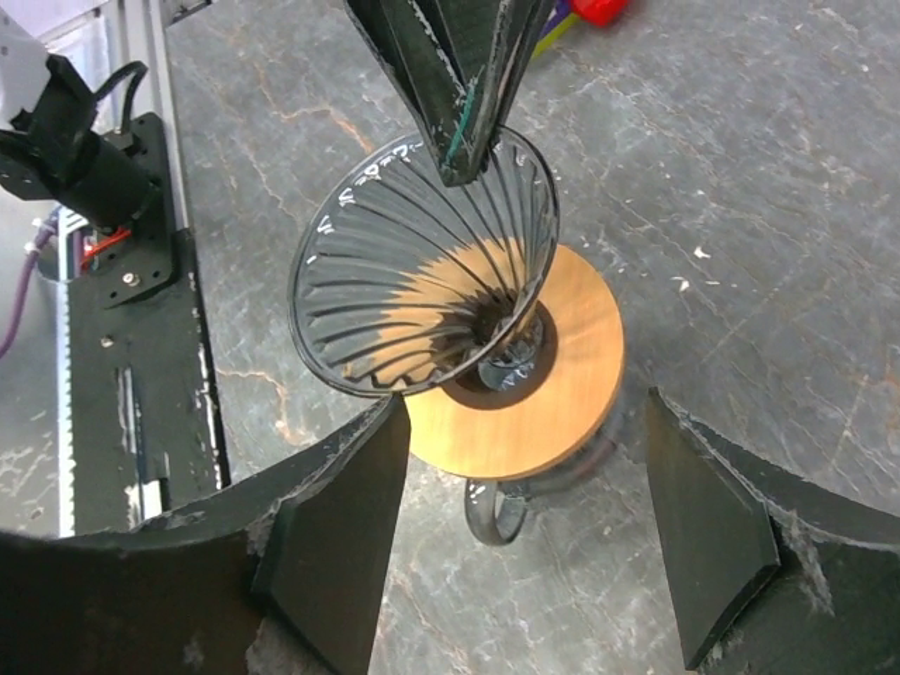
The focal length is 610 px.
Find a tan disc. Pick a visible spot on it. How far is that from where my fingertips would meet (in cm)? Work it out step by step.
Where the fingertips would meet: at (524, 408), depth ≈ 15.0 cm
Tan disc: at (487, 435), depth ≈ 26.8 cm
Ahead = object depth - fingertip depth = 26.8 - 15.0 = 11.8 cm
Right of the fingertips ≈ -1.8 cm
Down from the fingertips ≈ 2.5 cm
Distance = √(ahead² + right² + down²) = √(11.8² + (-1.8)² + 2.5²) = 12.2 cm
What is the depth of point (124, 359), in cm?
46.8
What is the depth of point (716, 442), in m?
0.11
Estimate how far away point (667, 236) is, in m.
0.40
